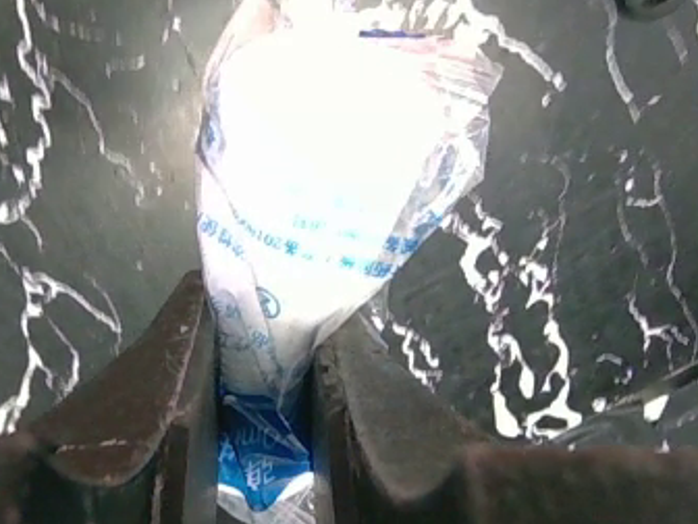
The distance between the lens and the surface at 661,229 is 365 millimeters.
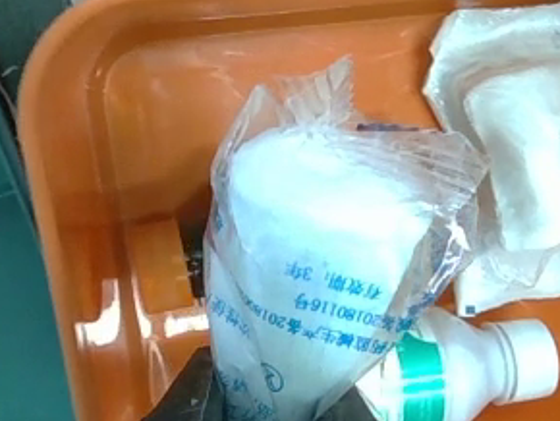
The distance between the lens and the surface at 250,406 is 112 millimeters.
